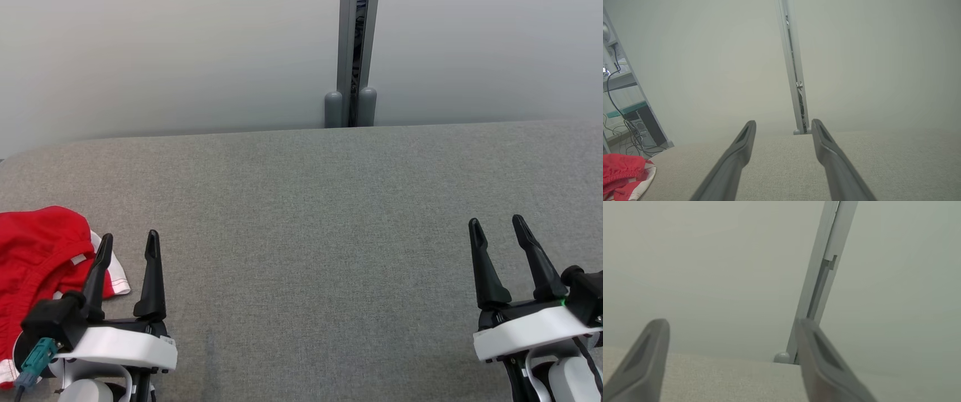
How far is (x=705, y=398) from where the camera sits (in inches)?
14.03

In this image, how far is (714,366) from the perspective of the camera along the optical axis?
17.07 inches

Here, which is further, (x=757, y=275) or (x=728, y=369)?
(x=757, y=275)

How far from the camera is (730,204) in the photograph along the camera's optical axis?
0.646 meters

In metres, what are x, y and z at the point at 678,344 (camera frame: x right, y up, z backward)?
(-0.244, -0.102, -0.718)

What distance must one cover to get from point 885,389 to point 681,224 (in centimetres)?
48.5

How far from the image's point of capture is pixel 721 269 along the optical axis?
68.7 cm

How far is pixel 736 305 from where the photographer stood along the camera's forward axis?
0.724 meters

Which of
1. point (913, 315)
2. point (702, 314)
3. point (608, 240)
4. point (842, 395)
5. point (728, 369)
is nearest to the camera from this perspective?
point (842, 395)

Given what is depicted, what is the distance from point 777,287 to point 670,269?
24.5 centimetres

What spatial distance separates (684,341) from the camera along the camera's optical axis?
2.373 ft

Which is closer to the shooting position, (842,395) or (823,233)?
(842,395)

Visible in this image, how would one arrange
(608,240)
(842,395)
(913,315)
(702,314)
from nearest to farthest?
(842,395) → (608,240) → (702,314) → (913,315)

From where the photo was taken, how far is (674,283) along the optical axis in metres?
0.671

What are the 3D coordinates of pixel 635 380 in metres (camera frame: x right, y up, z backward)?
(-0.036, -0.019, -0.073)

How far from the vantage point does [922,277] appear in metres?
0.814

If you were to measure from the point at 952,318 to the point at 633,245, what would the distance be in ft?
2.648

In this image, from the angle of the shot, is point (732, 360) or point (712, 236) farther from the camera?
point (712, 236)

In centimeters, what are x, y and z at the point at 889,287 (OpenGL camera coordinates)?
(25.7, 3.4, -80.4)

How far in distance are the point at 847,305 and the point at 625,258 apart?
526mm

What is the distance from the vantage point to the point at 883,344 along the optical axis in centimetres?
85.9

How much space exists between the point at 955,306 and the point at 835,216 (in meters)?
0.411

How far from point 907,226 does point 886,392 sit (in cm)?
43.1
